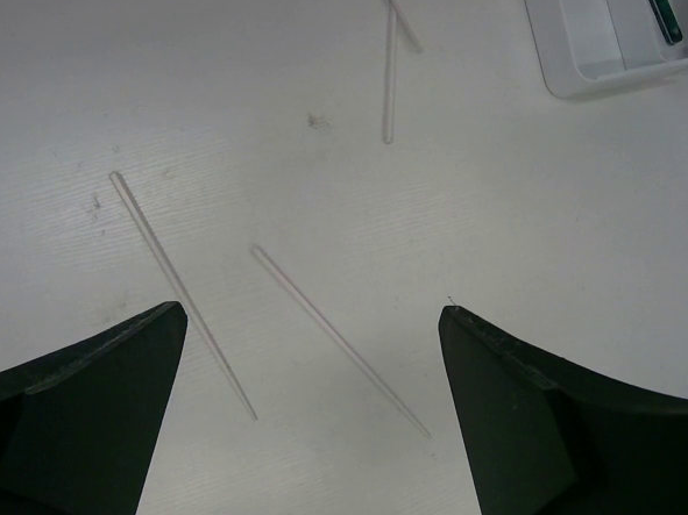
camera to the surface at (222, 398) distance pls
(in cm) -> 37.0 centimeters
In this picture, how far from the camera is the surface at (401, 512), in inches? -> 15.8 inches
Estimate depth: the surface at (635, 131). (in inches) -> 18.6 inches
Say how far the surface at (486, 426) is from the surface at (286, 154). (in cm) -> 31.8 centimeters
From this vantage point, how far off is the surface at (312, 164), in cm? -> 39.4 centimeters
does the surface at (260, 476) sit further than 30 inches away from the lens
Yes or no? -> no
